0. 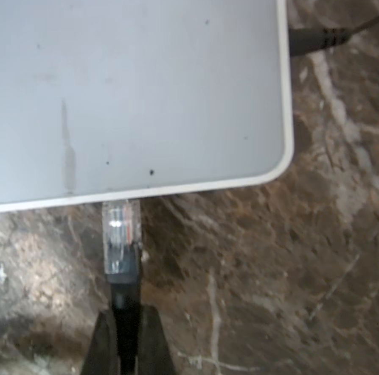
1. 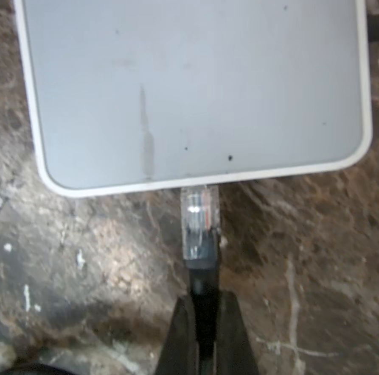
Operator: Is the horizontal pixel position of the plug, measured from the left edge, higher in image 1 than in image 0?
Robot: Yes.
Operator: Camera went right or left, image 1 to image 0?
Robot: Right.
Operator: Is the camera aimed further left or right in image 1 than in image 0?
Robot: Left.
